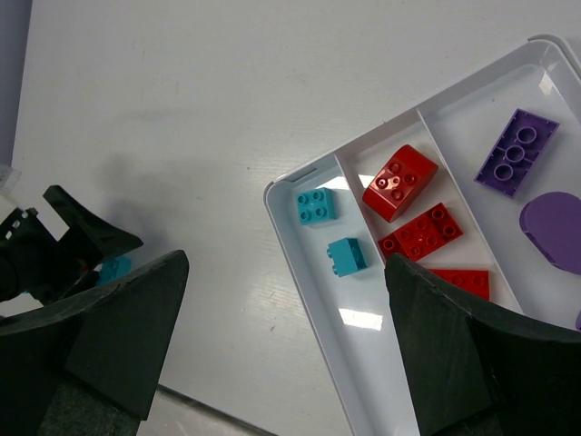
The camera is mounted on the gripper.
Input: How far apart are the fingertips and the tray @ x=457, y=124?
A) 13 cm
B) 82 cm
C) 44 cm
D) 24 cm
Output: D)
Input: Are the jaws nearer the purple rectangular brick @ x=527, y=133 or the small teal brick @ x=346, y=253?
A) the purple rectangular brick
B) the small teal brick
Output: B)
